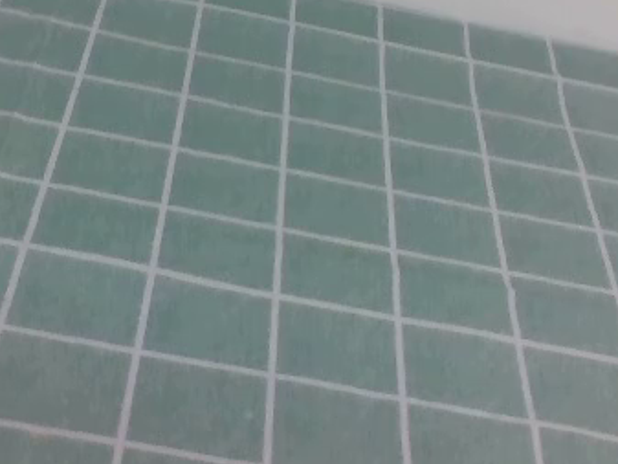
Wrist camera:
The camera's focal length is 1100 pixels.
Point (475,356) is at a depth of 453 millimetres.
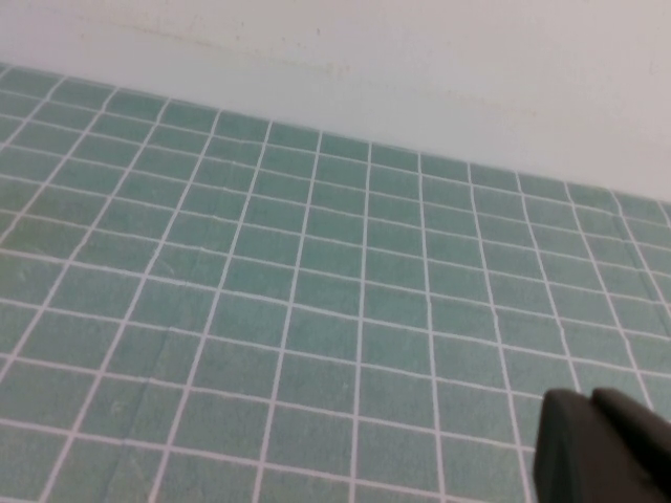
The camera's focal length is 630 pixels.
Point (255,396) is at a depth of 381 millimetres.
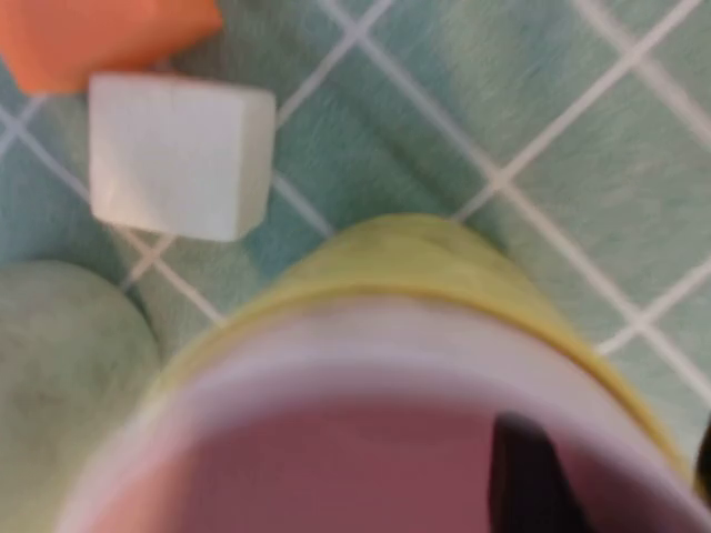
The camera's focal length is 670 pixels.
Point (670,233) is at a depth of 186 millimetres.
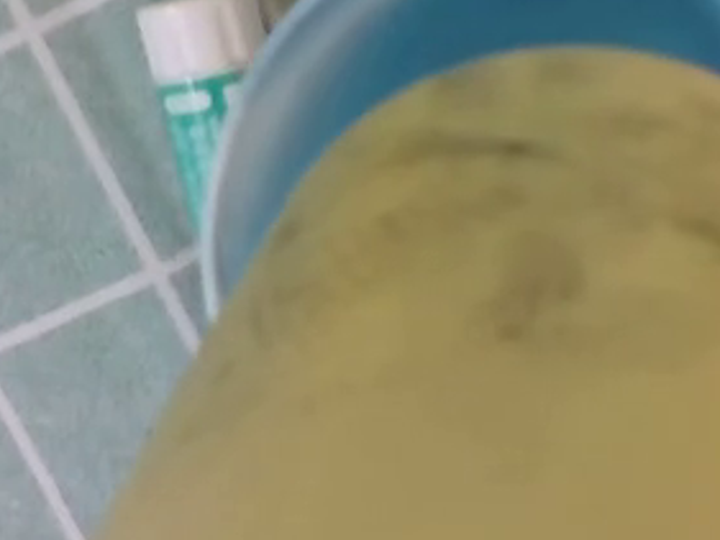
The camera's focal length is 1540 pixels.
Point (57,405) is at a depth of 318 millimetres.
